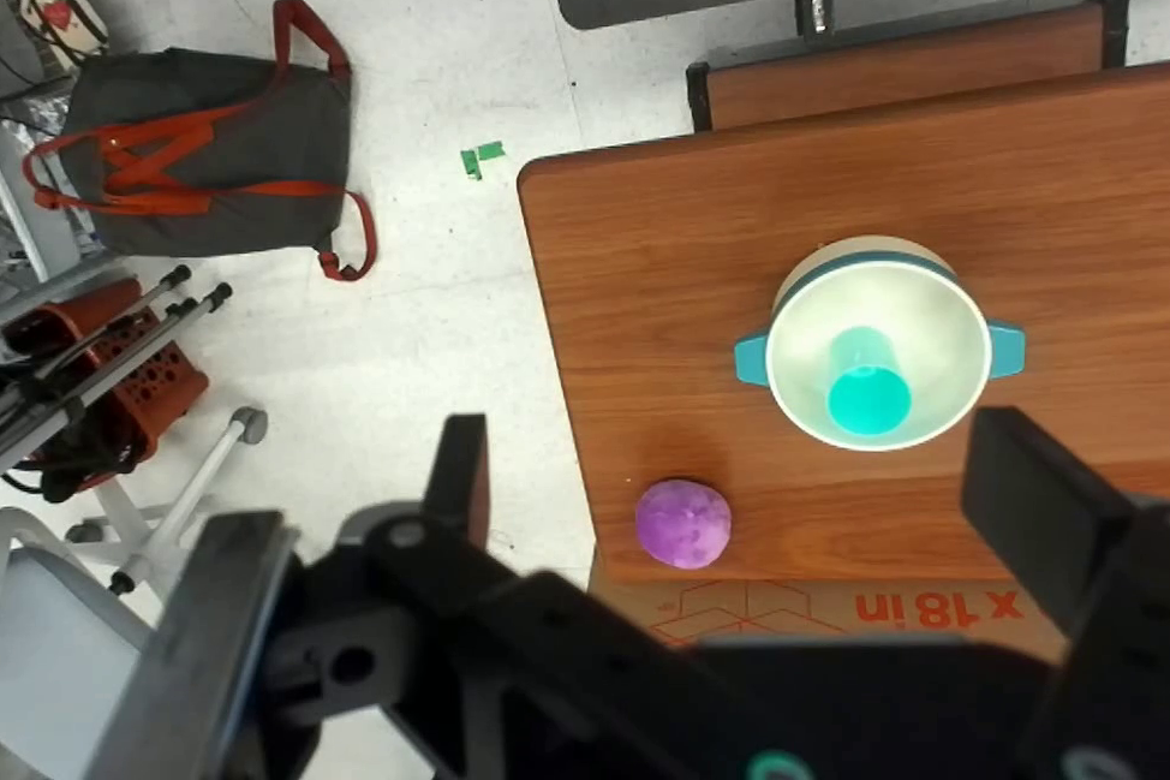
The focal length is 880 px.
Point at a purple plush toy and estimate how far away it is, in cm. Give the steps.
Position in the image: (685, 525)
Edge pixels: (636, 524), (732, 524)
Size in the image = 732 - 636 = 96 px
Actual size ~ 6.8 cm
Distance from the camera = focal length * actual size / size in the image = 880 * 6.8 / 96 = 62.3 cm
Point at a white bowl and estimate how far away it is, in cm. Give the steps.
Position in the image: (801, 414)
Edge pixels: (804, 432), (951, 270)
Size in the image = sqrt((951 - 804)**2 + (432 - 270)**2) = 219 px
Actual size ~ 13.2 cm
Distance from the camera = focal length * actual size / size in the image = 880 * 13.2 / 219 = 53.0 cm
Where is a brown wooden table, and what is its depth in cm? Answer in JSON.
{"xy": [1150, 191], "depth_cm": 50.2}
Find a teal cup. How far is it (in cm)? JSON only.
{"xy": [871, 400], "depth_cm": 52.4}
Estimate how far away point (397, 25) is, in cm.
131.6
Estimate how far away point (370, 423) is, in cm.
167.0
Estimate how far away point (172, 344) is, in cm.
165.5
